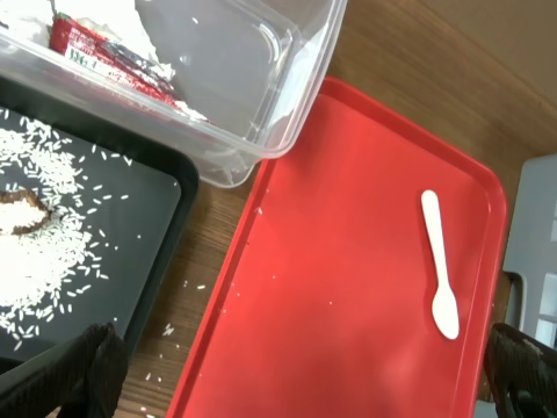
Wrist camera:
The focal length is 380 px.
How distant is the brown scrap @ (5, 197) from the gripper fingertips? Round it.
26 centimetres
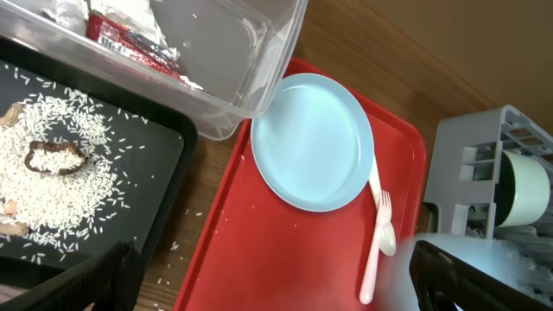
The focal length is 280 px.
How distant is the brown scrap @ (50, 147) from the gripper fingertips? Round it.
26 centimetres
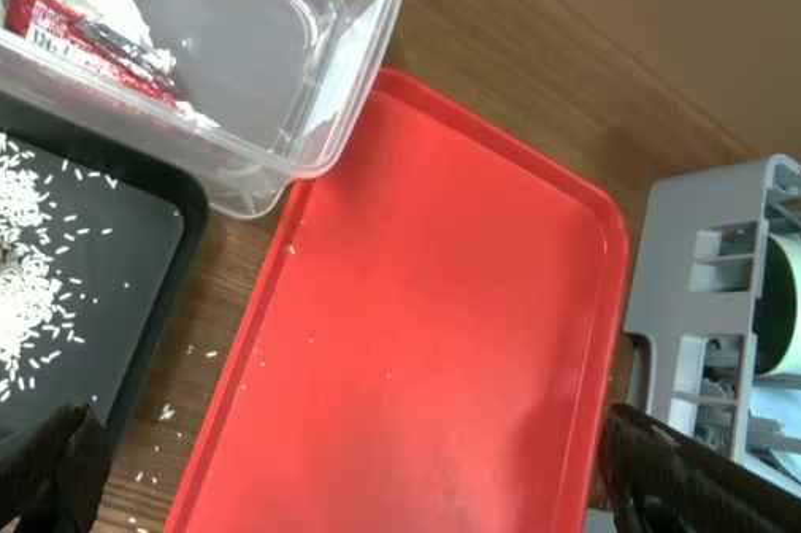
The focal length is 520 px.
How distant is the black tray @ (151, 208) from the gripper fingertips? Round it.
26 centimetres
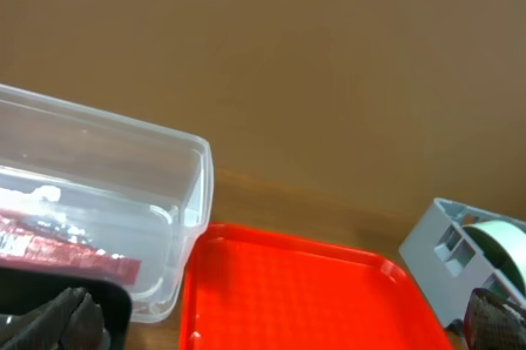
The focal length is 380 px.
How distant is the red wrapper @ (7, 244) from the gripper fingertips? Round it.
31 centimetres
